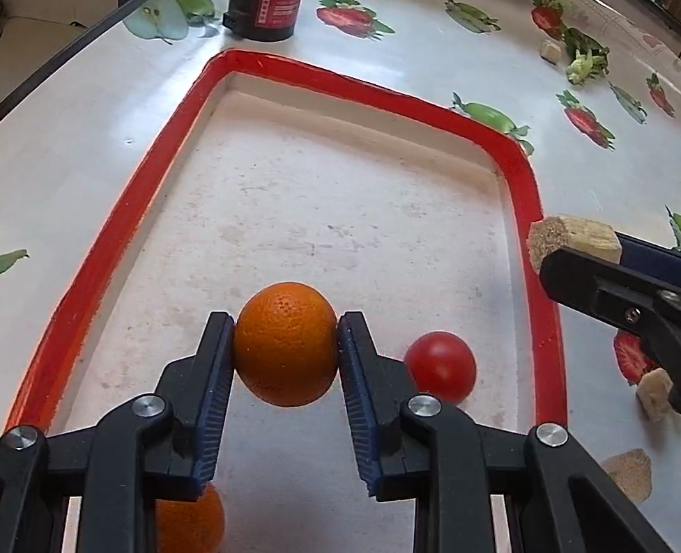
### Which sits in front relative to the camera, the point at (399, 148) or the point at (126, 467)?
The point at (126, 467)

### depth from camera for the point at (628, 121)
About 17.1 in

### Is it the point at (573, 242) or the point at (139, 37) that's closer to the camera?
The point at (573, 242)

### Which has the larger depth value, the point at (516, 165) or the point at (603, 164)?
The point at (603, 164)

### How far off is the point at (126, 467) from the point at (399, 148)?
About 9.5 in

